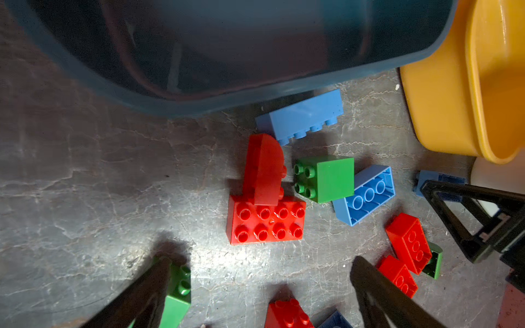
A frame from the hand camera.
the red eight-stud brick at pixel <265, 222> distance from fingertips: 55 millimeters.
the green square brick at pixel <325, 179> position wrt fingertips: Right: 54 millimeters, up: 9 millimeters, forward: 67 millimeters.
